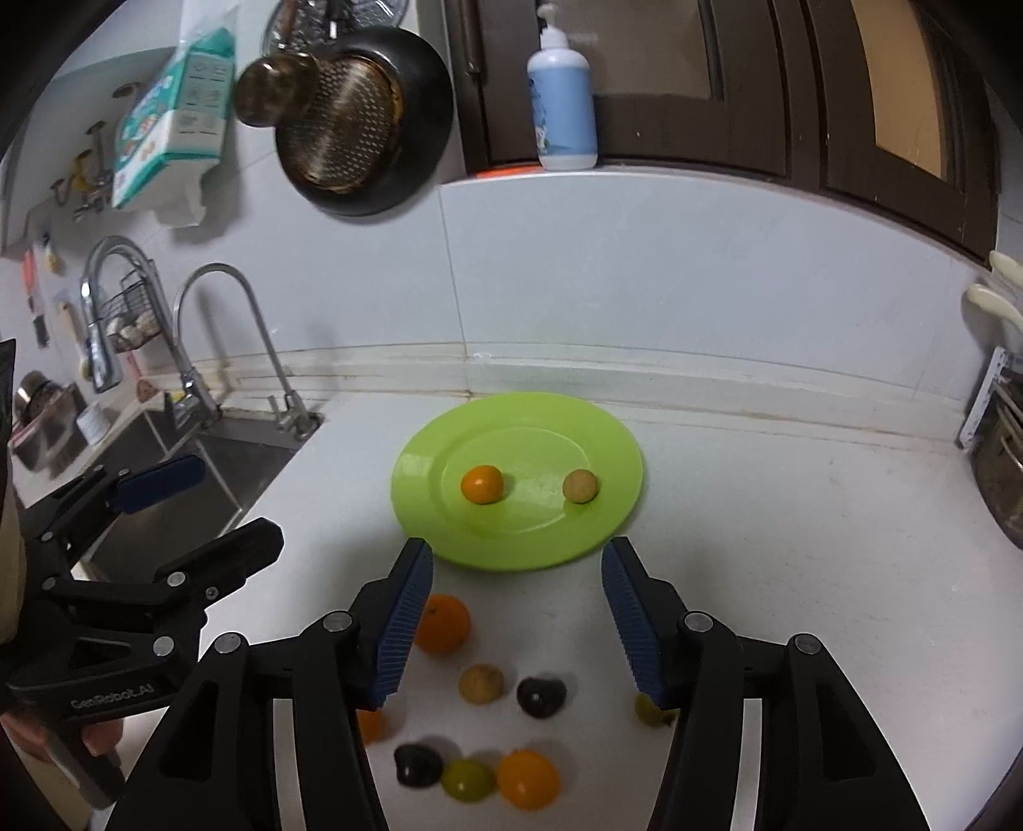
Suppose an object were set at the exact midpoint of the small orange fruit at pixel <445, 621> and the green fruit at pixel <658, 720>. Would it show up left of the small orange fruit at pixel <445, 621> in the image? Return JSON.
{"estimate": "no"}
If you trim the photo inward from its right edge, which gets cut off first, the green fruit at pixel <658, 720> or the small orange fruit at pixel <445, 621>? Return JSON.
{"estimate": "the green fruit"}
If you ran np.flipud on the photo, which side would the curved faucet at pixel <296, 419> appear on, left or right? Return JSON.
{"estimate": "left"}
With fake shallow focus locked on the nearest part of the scene, which of the curved faucet at pixel <296, 419> or the green fruit at pixel <658, 720> would look crisper? Return JSON.
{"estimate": "the green fruit"}
